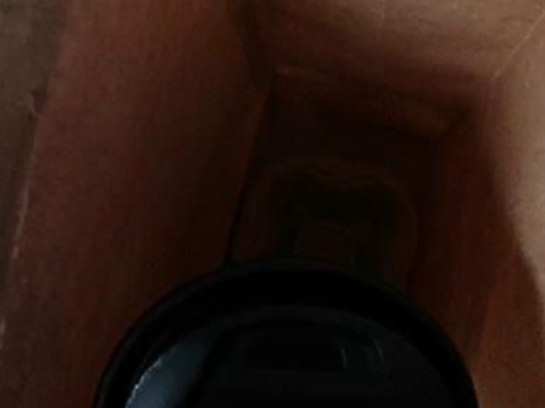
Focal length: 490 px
| camera-to-glossy round black lid seen at (287, 403) distance (cm) | 9 |
| camera-to-point (332, 322) distance (cm) | 9 |
| point (239, 359) observed depth (cm) | 9 |
| point (277, 187) observed depth (cm) | 33 |
| camera-to-point (372, 146) distance (cm) | 33 |
